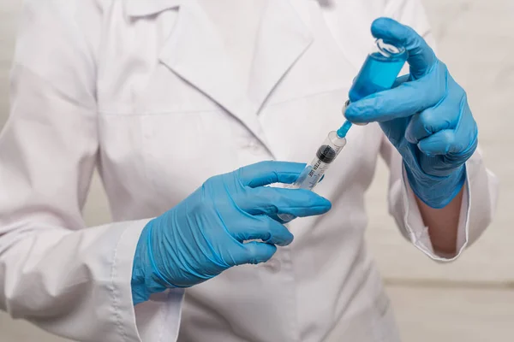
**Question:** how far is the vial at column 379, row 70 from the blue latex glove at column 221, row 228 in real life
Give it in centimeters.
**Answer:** 17.0 centimeters

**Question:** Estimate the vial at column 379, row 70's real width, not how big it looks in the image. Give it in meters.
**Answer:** 0.026 meters

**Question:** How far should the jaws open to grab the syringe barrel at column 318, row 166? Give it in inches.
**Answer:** 0.5 inches

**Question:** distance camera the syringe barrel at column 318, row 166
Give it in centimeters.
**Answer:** 58.8 centimeters

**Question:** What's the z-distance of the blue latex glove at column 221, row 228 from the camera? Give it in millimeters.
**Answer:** 595 millimeters

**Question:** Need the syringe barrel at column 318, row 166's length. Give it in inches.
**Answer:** 3.0 inches

